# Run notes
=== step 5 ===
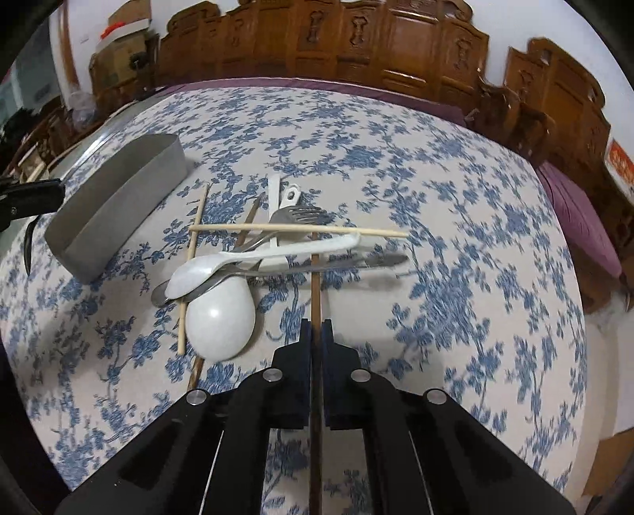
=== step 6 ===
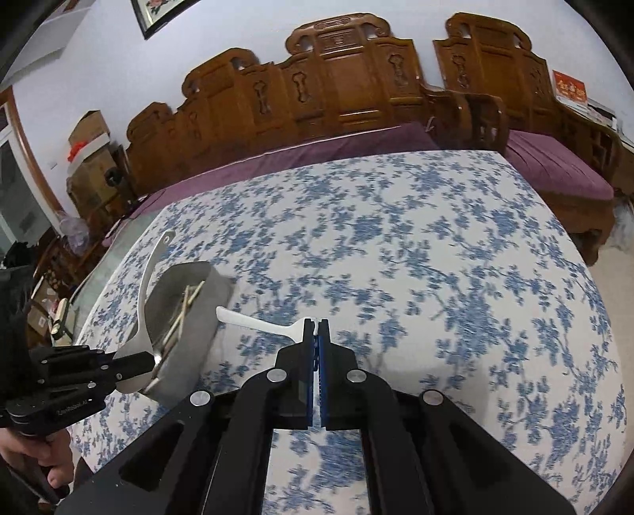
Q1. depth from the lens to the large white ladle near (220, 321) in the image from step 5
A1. Somewhere near 144 millimeters.

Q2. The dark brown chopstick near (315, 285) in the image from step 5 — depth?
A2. Maybe 154 millimeters.

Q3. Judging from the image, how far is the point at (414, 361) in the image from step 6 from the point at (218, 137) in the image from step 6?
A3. Estimated: 1484 millimeters.

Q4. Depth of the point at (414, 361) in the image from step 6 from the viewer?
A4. The camera is 215 millimeters from the point at (414, 361) in the image from step 6.

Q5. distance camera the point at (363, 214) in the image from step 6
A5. It's roughly 395 millimeters from the lens.

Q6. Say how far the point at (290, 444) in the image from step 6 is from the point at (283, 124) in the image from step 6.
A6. Straight line: 1301 millimeters.

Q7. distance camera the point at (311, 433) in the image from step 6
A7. It's about 192 millimeters away.

